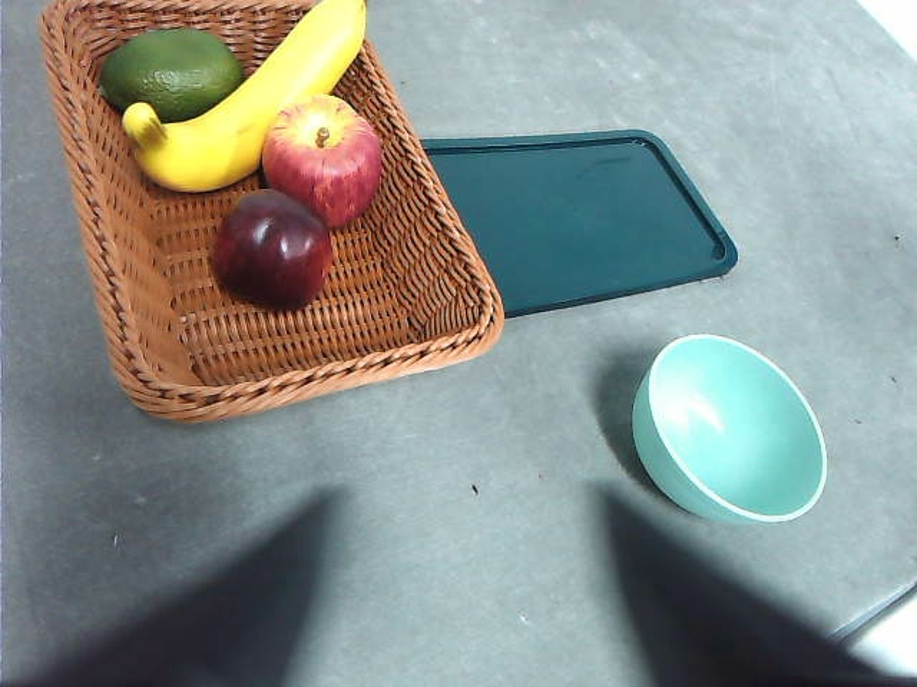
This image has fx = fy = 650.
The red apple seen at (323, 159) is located 11.4 inches from the end effector's fingertips.
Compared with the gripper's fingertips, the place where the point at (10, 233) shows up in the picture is higher.
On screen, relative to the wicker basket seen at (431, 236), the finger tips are lower.
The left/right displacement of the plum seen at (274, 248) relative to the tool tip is 4.0 inches to the left.
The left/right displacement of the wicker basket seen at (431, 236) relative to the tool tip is 0.9 inches to the left.
